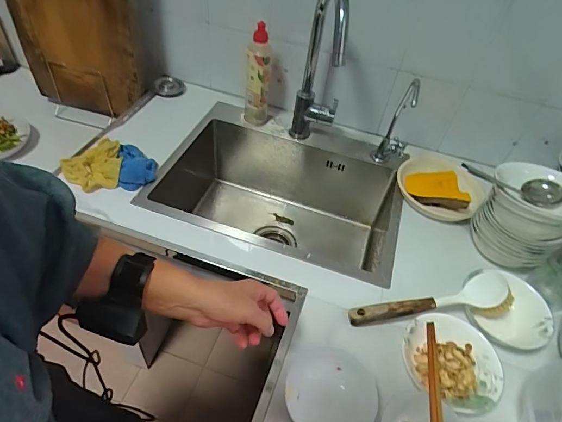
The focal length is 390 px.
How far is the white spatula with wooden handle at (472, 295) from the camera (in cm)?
59.6
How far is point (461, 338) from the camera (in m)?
0.540
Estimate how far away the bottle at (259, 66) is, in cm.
84.5
